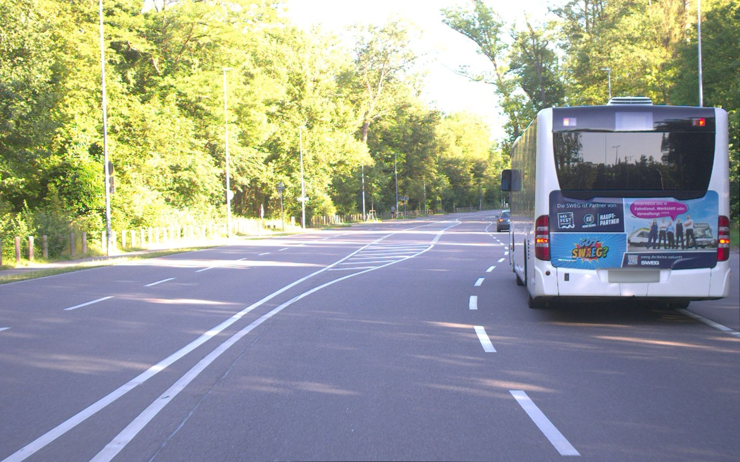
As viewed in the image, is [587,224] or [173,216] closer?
[587,224]

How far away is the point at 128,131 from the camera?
6185 cm

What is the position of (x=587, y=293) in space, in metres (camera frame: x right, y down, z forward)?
(2.73, 0.83, 16.44)

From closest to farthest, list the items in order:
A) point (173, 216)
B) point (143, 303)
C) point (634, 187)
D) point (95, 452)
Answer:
point (95, 452)
point (634, 187)
point (143, 303)
point (173, 216)

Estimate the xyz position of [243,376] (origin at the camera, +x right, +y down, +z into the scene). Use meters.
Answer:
(-1.16, 1.39, 12.33)

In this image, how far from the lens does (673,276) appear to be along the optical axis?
16412 millimetres

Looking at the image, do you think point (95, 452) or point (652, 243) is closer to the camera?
point (95, 452)

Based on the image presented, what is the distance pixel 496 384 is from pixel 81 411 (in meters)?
3.82

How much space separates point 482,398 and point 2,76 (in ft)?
96.4

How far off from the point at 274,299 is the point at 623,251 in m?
7.89

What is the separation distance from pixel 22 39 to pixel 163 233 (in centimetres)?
2349

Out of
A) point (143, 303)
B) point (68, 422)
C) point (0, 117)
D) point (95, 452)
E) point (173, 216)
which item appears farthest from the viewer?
point (173, 216)

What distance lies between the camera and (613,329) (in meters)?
17.2

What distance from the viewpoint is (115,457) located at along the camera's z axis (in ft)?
27.2

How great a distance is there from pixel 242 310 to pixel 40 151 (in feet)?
114

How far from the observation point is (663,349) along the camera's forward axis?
48.6ft

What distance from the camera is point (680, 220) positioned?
16.3 m

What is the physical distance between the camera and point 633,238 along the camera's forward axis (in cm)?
1641

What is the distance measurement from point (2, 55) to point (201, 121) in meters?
38.7

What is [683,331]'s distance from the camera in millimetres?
16944

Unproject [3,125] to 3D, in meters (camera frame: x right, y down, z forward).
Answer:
(-10.76, -2.96, 38.99)

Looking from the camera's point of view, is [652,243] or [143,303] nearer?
[652,243]

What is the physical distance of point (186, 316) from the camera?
19.1 m
